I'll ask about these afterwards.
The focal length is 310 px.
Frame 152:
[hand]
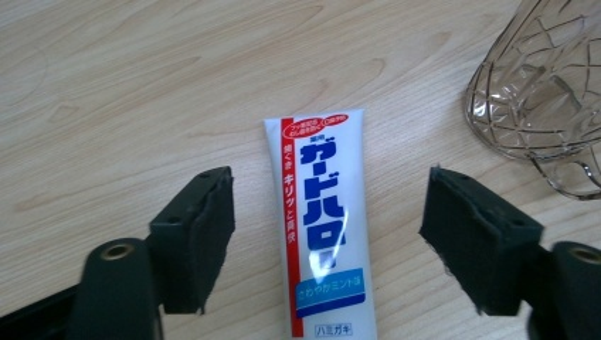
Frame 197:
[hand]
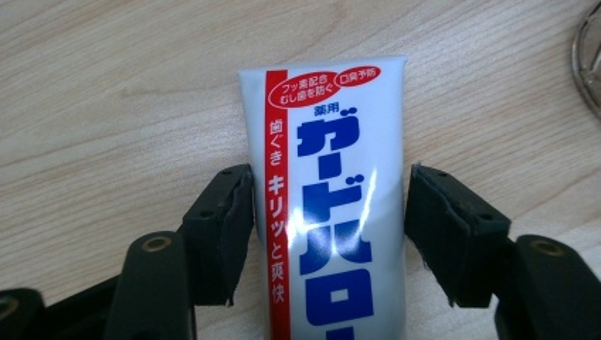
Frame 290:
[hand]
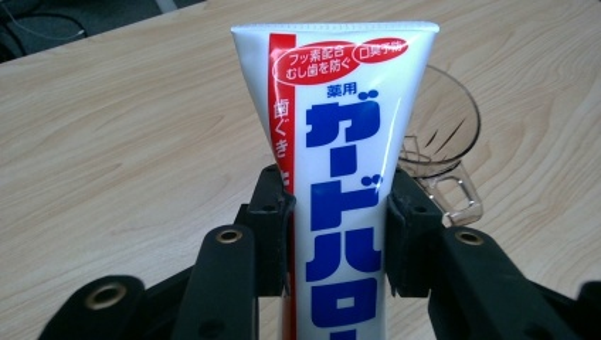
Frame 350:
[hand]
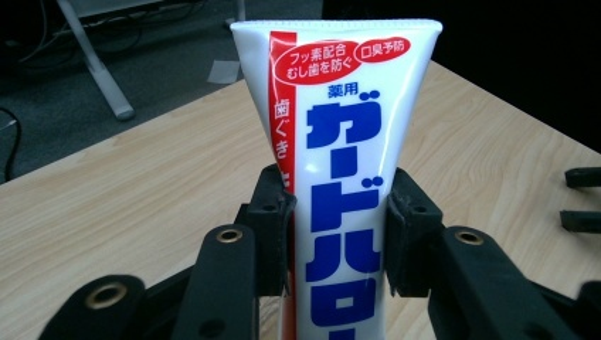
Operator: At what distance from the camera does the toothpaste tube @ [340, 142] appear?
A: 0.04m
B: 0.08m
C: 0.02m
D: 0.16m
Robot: B
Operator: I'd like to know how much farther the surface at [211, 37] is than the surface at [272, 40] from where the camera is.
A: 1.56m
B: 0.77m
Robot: A
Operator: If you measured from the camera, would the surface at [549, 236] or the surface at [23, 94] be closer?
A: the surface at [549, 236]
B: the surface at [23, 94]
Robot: A
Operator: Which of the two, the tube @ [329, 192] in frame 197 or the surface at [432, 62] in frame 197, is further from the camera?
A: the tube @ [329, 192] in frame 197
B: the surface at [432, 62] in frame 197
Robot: B
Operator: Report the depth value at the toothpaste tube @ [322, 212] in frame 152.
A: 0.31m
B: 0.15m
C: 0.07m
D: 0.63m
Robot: B
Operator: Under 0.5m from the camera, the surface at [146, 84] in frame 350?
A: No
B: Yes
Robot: A
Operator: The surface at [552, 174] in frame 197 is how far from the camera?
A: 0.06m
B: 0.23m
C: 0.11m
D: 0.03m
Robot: C
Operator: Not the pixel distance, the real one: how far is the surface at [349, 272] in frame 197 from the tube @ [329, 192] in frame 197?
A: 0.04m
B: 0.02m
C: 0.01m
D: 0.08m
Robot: B
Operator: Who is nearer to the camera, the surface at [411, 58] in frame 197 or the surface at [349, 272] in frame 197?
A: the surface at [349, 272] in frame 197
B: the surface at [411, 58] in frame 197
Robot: A
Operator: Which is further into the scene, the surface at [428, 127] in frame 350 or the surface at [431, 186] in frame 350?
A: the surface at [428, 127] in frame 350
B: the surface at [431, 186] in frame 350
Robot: A
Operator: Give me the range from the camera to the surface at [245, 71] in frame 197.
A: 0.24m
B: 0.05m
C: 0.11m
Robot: C
